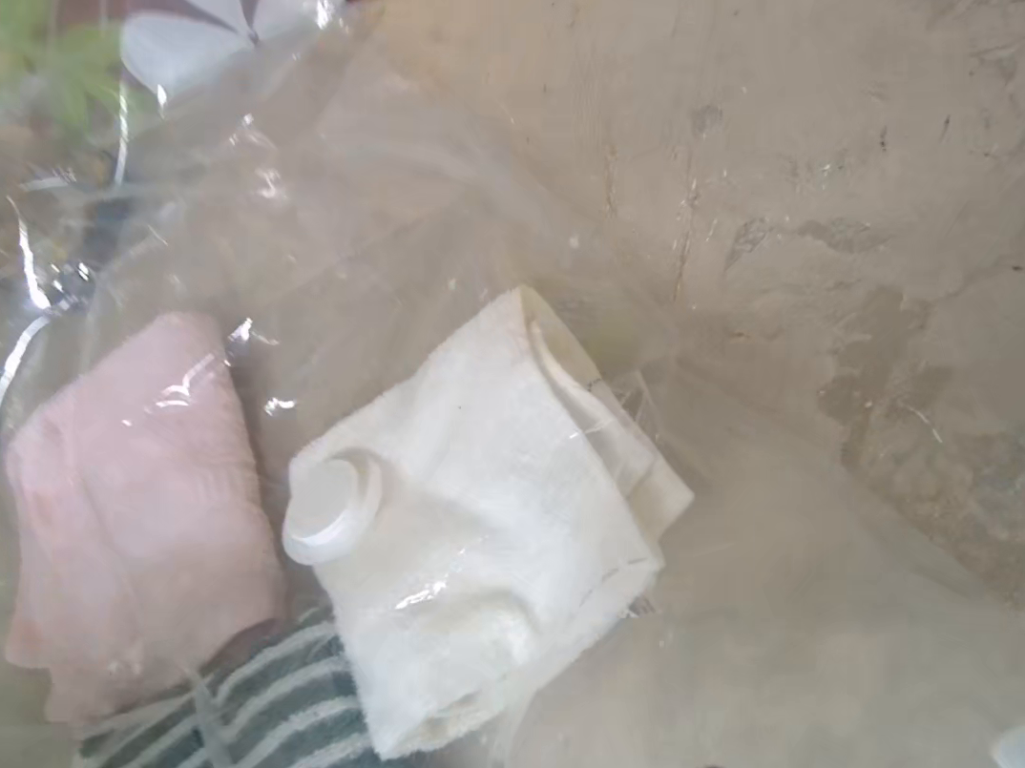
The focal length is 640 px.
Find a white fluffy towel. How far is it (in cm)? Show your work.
Pixel: (488, 500)
Edges: (340, 632), (624, 411)
Size in pixels = sqrt((624 - 340)^2 + (632 - 411)^2) = 360 px
Real size: about 14.7 cm
Depth = focal length * real size / size in pixels = 640 * 14.7 / 360 = 26.1 cm
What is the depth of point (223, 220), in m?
0.453
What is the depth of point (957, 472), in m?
0.243
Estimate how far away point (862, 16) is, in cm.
30.9
